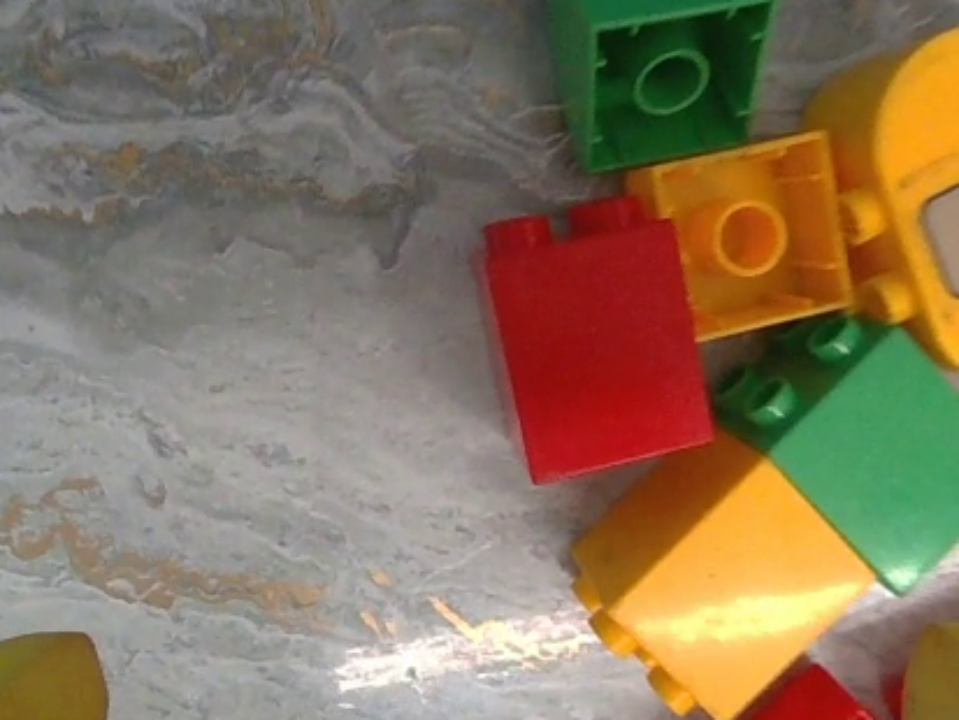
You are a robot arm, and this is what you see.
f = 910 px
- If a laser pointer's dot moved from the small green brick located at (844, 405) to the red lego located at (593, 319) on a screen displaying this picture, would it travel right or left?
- Left.
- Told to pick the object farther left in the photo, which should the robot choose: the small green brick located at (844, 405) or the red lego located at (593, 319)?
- The red lego.
